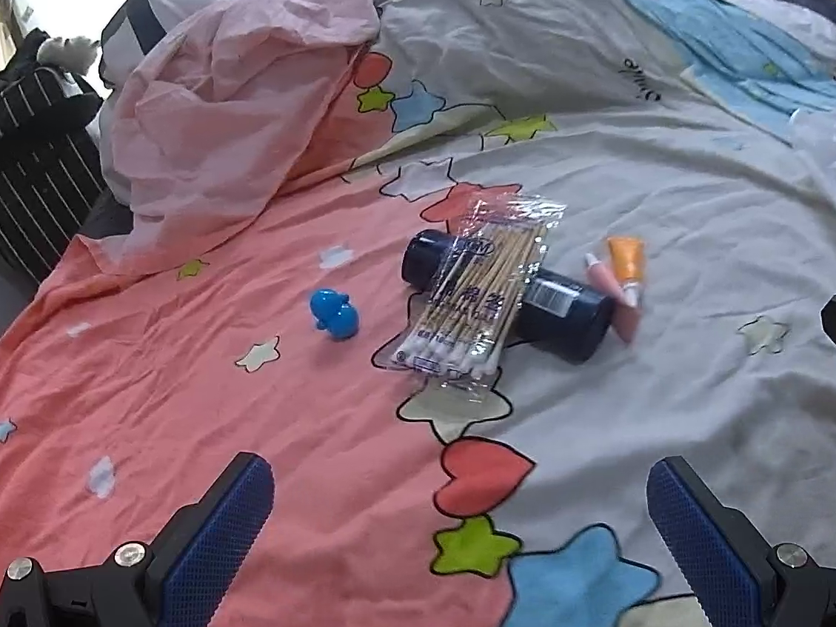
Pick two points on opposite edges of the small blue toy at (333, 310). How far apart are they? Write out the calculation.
Physical size ~ 3.3 cm
Edge pixels: (326, 289), (343, 339)
Apparent size = sqrt((343 - 326)**2 + (339 - 289)**2) = 53 px
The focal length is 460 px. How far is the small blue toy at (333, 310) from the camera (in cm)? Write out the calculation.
Depth = focal length * physical size / apparent size = 460 * 3.3 / 53 = 28.6 cm
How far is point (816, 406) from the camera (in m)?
0.186
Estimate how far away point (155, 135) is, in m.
0.359
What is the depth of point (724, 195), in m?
0.312
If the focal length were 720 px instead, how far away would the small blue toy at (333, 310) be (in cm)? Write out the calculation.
Depth = focal length * physical size / apparent size = 720 * 3.3 / 53 = 44.8 cm
